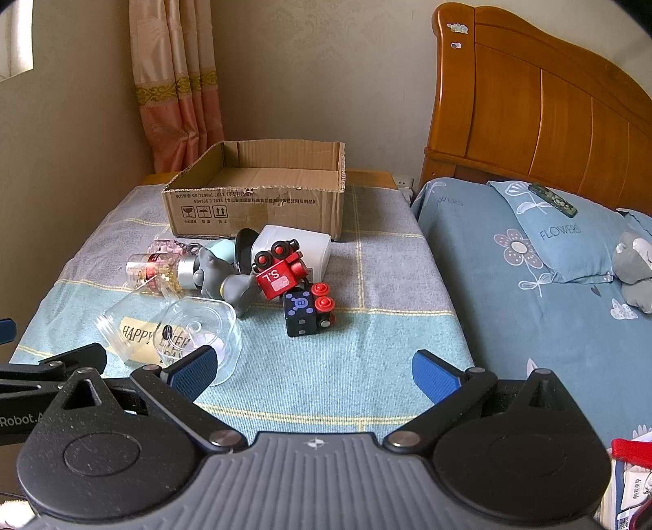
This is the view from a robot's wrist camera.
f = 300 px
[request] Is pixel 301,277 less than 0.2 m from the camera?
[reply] no
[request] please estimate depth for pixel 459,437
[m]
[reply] Roughly 0.053 m from the viewpoint.
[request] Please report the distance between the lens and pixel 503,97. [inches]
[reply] Depth: 26.4 in.
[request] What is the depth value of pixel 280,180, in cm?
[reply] I'd estimate 53.3 cm.
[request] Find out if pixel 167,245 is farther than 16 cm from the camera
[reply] yes
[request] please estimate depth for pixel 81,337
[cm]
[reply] Roughly 27.5 cm from the viewpoint.
